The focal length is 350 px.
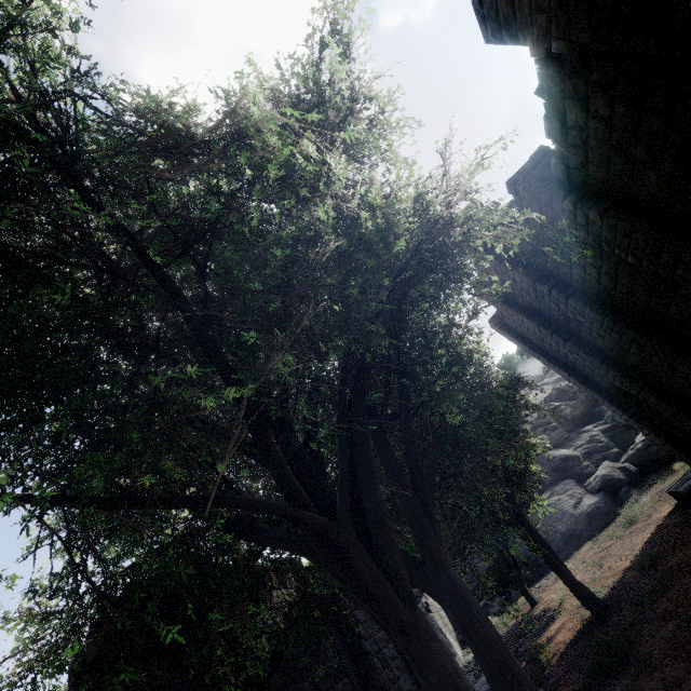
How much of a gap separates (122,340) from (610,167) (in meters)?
9.42

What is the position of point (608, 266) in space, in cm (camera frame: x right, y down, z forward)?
(758, -229, 996)

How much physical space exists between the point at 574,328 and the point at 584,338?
63 cm

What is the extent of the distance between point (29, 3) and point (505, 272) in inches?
600

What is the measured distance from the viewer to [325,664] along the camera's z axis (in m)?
7.90

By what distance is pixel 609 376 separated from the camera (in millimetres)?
15234

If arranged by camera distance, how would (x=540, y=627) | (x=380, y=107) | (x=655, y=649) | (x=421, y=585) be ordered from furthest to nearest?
(x=540, y=627)
(x=655, y=649)
(x=380, y=107)
(x=421, y=585)

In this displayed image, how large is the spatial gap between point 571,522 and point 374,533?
2587 centimetres

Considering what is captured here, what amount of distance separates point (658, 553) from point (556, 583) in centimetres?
833

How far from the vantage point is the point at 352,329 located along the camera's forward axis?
11.3ft

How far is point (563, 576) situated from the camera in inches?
475

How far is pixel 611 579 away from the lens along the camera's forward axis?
13.4 m

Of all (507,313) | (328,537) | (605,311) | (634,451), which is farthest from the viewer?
(634,451)

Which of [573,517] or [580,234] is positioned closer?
[580,234]

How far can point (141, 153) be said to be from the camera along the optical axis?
2.75 meters

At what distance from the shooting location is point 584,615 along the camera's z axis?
39.9 feet

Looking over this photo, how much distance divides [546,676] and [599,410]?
27450 mm

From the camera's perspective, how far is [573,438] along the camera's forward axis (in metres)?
29.6

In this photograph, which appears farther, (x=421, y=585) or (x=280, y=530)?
(x=421, y=585)

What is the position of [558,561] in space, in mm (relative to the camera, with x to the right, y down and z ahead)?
(7763, 7881, 12578)

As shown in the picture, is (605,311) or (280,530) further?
(605,311)

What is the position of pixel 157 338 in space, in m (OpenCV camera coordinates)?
(-1.45, -0.05, 2.66)

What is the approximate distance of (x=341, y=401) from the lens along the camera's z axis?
4383 mm
